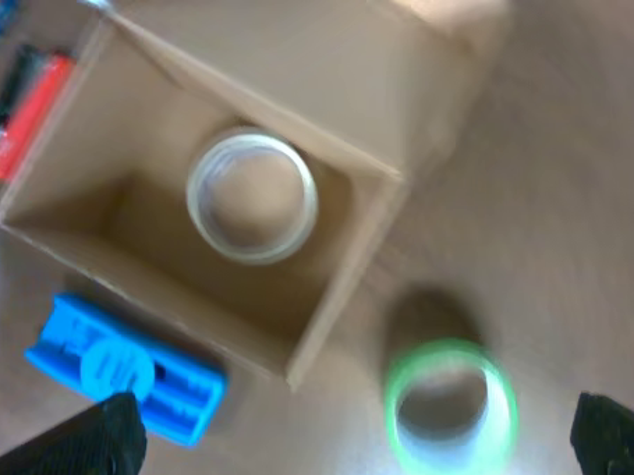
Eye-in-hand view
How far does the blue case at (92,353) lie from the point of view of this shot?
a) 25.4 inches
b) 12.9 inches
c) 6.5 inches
b
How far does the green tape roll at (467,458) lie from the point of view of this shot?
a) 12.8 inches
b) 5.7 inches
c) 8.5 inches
a
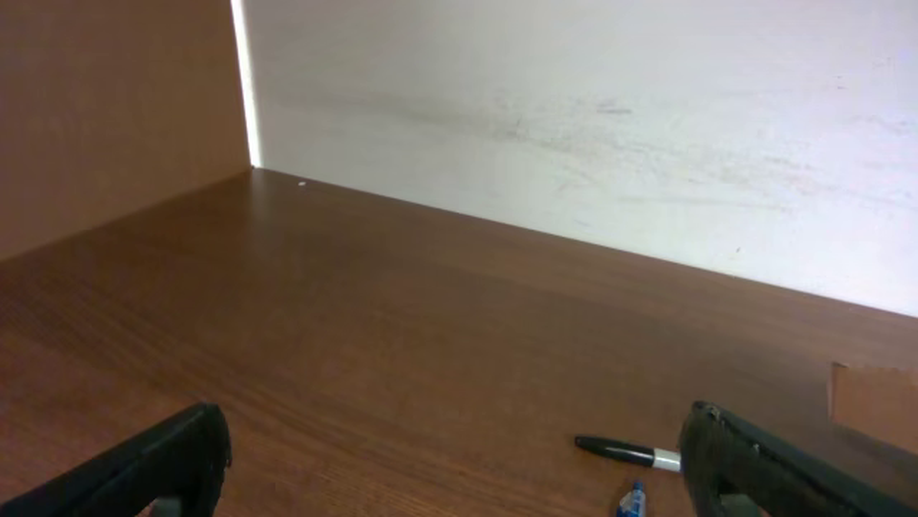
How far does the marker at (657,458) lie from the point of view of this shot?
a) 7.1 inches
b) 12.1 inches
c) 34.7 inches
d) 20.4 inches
b
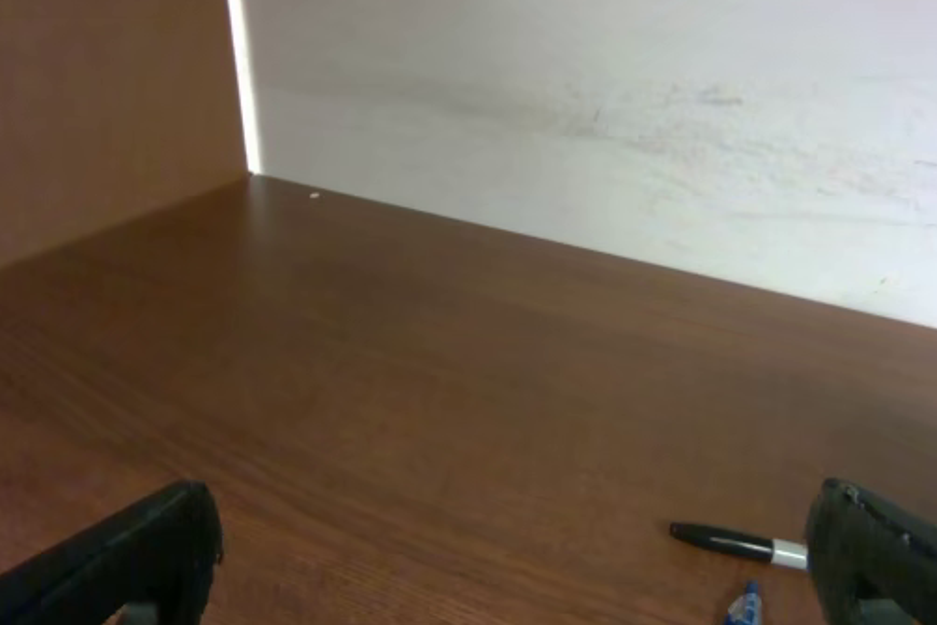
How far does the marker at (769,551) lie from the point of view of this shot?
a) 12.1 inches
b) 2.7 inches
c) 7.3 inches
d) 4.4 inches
a
